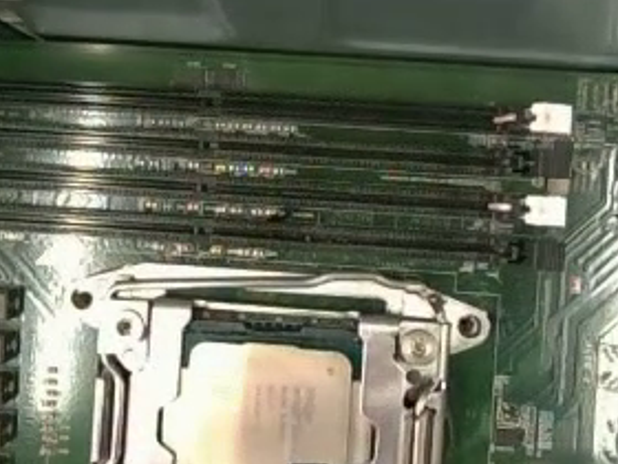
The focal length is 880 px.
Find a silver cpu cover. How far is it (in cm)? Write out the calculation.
Position in the image: (197, 440)
Edges: (95, 407), (442, 439)
Apparent size = √((442 - 95)² + (439 - 407)²) = 348 px
True size ≈ 8.3 cm
Distance from the camera = focal length × true size / apparent size = 880 × 8.3 / 348 = 21.0 cm
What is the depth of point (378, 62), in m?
0.208
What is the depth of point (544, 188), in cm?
19.9
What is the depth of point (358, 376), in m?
0.206
